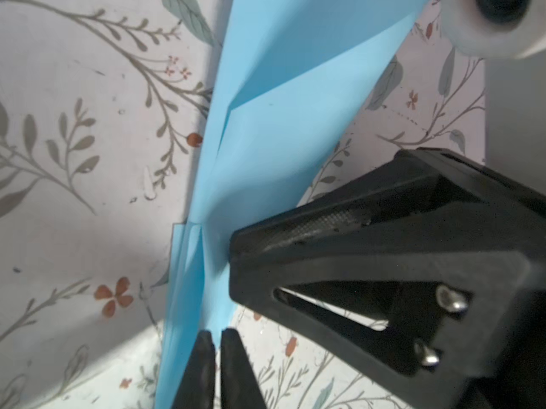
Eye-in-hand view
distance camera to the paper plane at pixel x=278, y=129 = 0.114 m
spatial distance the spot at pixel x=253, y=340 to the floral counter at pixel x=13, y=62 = 0.131 m
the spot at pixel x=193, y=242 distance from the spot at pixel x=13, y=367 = 0.064 m
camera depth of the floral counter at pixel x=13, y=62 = 0.063 m
